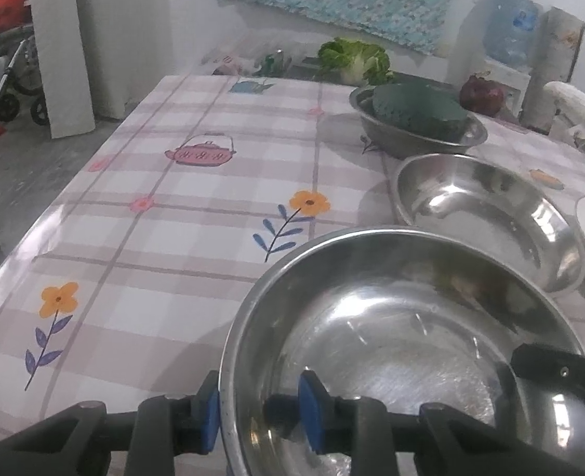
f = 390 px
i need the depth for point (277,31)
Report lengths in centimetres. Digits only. 201.9
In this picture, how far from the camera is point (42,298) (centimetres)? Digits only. 24.2
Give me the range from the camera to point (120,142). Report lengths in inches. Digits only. 16.9
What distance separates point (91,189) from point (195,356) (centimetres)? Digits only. 23.0
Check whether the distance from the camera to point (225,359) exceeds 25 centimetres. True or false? False.
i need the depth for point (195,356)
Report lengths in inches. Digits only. 8.8
